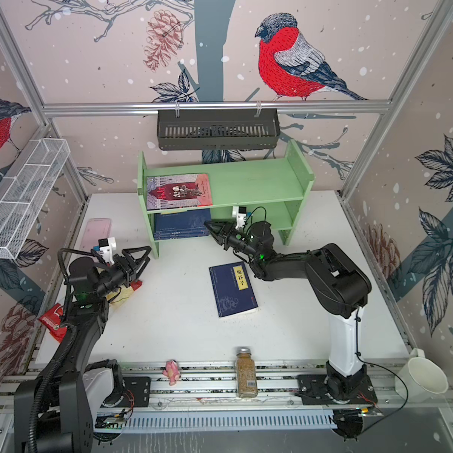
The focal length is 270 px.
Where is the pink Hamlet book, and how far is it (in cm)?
(163, 191), 84.7 cm
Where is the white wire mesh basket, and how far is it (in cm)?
(1, 236), 70.5 cm
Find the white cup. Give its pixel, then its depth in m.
(422, 378), 0.711 m
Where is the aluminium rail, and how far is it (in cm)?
(238, 385), 72.0 cm
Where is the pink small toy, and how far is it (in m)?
(172, 371), 0.756 m
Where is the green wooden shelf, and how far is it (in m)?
(267, 190), 0.871 m
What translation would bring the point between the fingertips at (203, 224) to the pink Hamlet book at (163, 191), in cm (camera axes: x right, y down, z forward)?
-12.4, -10.1, -5.5
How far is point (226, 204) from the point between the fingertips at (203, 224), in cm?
12.0
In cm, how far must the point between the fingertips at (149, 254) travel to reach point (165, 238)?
12.8
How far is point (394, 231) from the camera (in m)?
0.997
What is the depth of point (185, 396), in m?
0.741
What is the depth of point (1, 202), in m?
0.721
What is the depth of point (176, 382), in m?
0.767
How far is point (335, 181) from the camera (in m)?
1.214
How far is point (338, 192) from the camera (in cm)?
125.2
